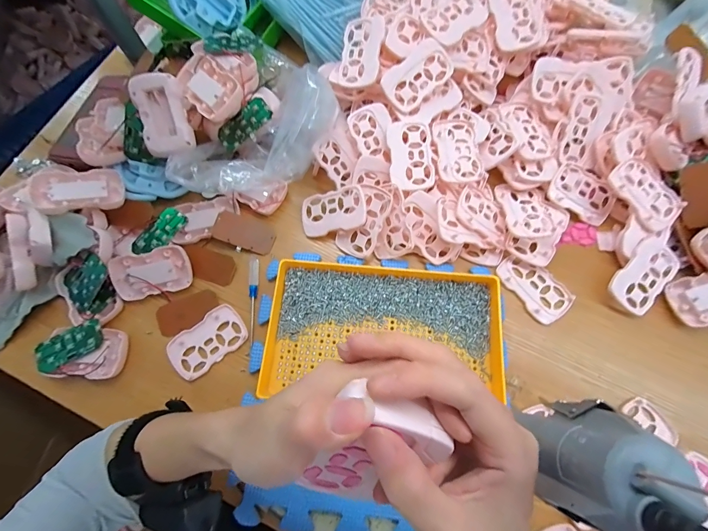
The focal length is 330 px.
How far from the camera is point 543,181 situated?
16.15 inches

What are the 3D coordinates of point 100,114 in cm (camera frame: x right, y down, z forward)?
(-32.6, -19.4, 42.0)

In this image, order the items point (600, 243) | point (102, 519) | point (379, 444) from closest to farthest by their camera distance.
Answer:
1. point (379, 444)
2. point (102, 519)
3. point (600, 243)

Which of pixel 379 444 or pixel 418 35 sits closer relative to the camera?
pixel 379 444

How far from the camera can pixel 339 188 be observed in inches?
16.25

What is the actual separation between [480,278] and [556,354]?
0.412 ft

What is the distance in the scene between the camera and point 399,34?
0.416 meters

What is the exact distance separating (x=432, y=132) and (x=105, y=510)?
0.493 metres

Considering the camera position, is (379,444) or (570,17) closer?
(379,444)

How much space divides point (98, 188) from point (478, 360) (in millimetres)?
485

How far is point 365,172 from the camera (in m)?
0.410

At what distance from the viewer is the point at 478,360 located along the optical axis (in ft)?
1.161

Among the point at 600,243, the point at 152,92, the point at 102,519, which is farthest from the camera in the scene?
the point at 600,243

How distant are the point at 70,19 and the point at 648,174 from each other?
1.565 metres

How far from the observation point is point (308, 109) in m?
0.350

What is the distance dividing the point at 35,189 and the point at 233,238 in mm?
218

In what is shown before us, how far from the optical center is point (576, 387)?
36.9cm

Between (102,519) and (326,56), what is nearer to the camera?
(102,519)

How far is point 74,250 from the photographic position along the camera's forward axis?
0.370 meters

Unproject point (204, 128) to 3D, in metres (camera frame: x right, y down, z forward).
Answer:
(-0.194, -0.179, 0.425)

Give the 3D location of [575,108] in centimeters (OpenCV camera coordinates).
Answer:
(27.7, -19.5, 40.7)

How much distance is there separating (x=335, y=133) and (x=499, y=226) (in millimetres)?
235

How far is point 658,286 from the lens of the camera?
379 mm
